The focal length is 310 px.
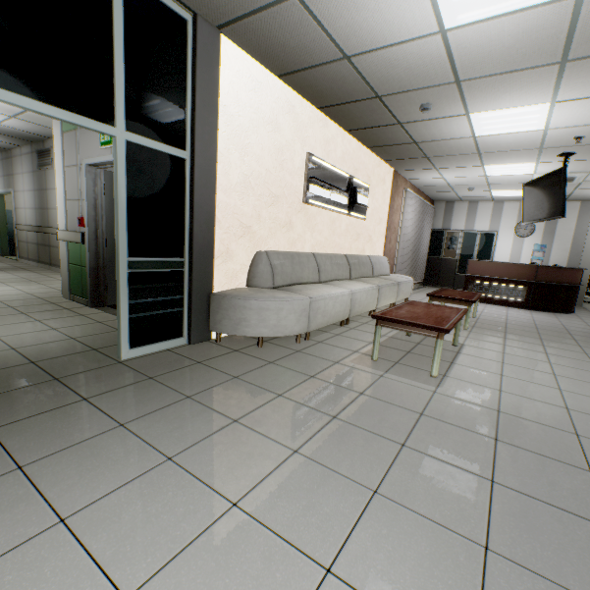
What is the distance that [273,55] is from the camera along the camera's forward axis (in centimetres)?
362

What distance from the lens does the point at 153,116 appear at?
2.97 meters

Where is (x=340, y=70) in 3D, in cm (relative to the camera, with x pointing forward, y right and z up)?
(378, 54, 267)

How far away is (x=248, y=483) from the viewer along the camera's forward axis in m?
1.59

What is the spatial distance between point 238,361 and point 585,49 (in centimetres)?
457

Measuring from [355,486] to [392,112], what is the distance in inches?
200

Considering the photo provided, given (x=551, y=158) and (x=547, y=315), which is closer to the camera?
(x=551, y=158)

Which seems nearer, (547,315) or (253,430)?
(253,430)

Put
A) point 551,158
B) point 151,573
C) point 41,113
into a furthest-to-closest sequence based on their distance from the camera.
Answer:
point 551,158 → point 41,113 → point 151,573

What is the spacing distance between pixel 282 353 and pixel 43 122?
24.2 feet

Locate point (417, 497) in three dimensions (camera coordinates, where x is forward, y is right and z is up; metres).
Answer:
(1.57, 0.63, -1.03)

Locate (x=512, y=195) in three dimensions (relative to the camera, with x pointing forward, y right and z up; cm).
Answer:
(993, 697, 316)

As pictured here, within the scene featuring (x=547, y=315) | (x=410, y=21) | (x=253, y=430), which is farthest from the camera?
(x=547, y=315)

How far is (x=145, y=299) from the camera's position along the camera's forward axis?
316cm

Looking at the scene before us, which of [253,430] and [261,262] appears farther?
[261,262]

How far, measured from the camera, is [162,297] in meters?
3.31

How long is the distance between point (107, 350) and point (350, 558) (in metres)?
2.96

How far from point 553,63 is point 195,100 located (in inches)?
147

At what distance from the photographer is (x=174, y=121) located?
314cm

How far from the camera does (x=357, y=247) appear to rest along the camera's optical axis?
22.9 ft

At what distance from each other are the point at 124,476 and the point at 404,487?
145 cm

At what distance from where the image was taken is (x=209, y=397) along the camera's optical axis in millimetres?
2440

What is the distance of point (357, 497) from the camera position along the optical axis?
1.54 metres
